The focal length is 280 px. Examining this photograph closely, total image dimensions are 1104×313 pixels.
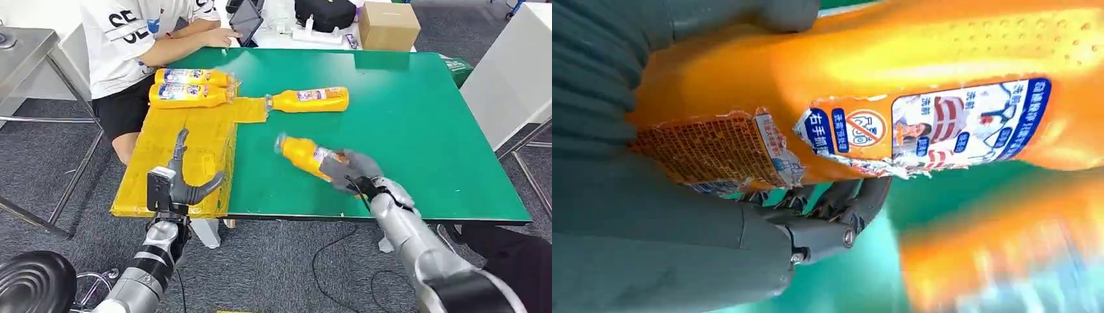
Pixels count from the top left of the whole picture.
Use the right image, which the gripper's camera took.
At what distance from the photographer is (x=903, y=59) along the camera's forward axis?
0.326 ft
